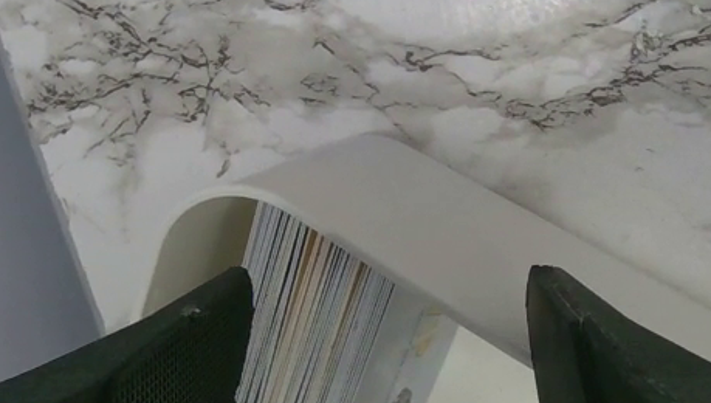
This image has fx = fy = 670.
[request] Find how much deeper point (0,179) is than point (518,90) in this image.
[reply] 12.1 cm
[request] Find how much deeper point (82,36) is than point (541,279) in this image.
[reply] 13.8 cm
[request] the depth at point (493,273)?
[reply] 17.0 cm
